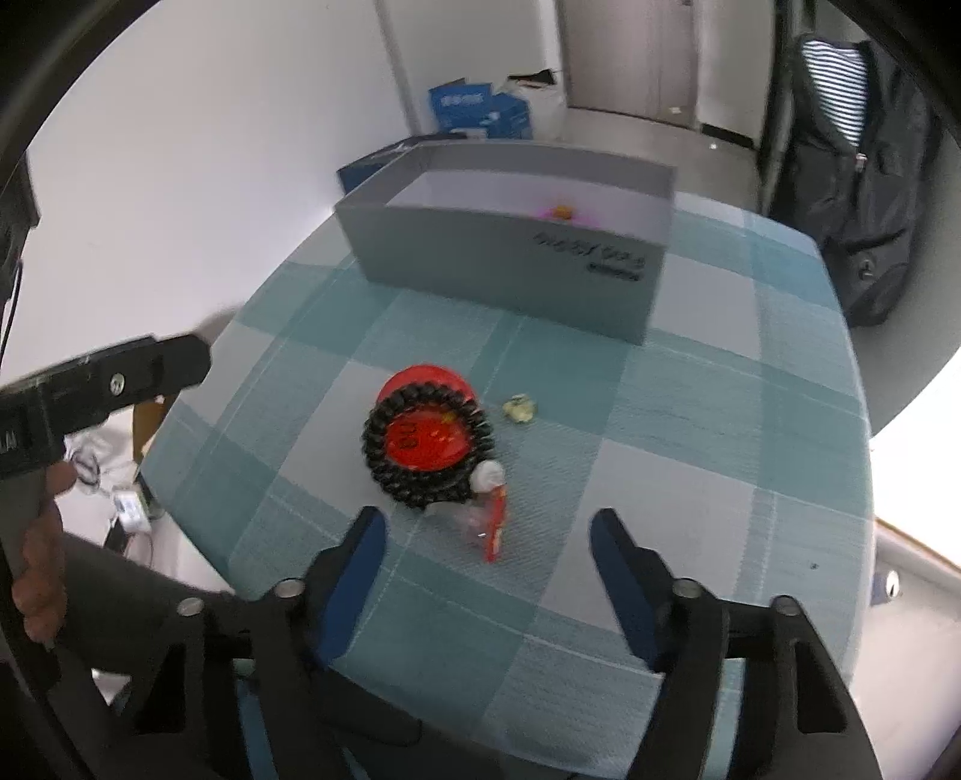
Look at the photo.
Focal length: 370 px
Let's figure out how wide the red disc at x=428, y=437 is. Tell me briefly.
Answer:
About 3.2 cm.
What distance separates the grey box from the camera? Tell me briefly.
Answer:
15.6 cm or so.
